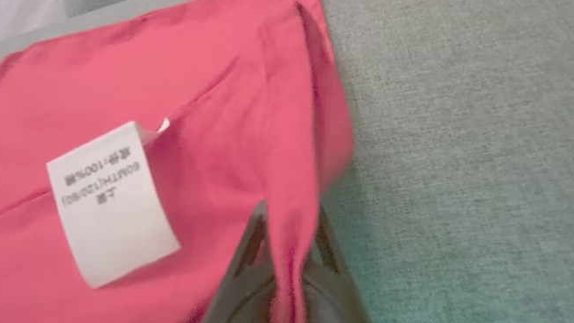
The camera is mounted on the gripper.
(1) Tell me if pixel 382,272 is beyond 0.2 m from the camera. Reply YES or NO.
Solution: NO
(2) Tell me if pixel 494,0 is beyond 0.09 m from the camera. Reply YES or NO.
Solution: YES
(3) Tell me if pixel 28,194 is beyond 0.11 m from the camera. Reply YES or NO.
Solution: YES
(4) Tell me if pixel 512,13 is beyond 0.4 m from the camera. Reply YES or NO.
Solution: NO
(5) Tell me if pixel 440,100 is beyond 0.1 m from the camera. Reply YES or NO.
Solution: YES
